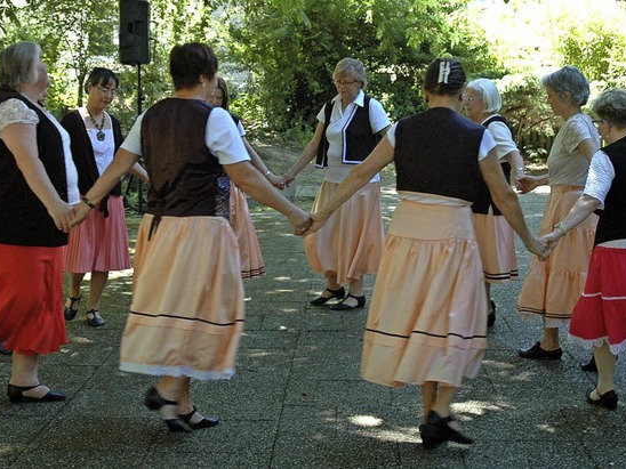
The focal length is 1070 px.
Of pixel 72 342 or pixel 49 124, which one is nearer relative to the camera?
pixel 49 124

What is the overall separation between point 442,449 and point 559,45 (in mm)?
18448

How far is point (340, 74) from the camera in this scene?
8092 millimetres

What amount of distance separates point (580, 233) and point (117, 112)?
1482cm

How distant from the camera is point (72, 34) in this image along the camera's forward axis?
20.6 metres

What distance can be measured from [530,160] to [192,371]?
18.5 m

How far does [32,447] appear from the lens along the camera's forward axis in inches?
197

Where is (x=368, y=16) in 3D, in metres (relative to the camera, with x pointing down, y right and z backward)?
(-3.65, 0.93, -17.95)

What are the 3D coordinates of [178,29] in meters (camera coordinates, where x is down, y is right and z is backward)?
(-3.96, -2.59, -20.68)

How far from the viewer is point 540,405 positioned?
566 cm

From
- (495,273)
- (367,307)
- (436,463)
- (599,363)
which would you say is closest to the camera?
(436,463)

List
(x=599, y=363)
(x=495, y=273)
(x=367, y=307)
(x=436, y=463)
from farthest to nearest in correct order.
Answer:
(x=367, y=307), (x=495, y=273), (x=599, y=363), (x=436, y=463)

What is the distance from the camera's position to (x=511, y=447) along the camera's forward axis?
497cm

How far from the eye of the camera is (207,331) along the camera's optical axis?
4.96 metres

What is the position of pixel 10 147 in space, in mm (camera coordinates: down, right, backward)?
(-438, -1526, -5426)

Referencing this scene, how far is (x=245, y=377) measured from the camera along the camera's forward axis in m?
6.29

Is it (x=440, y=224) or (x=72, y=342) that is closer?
(x=440, y=224)

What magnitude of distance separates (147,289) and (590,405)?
2404 millimetres

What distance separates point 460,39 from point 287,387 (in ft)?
62.0

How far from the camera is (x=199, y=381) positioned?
20.3ft

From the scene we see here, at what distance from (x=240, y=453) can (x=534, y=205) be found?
1117cm

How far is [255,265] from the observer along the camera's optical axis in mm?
7949
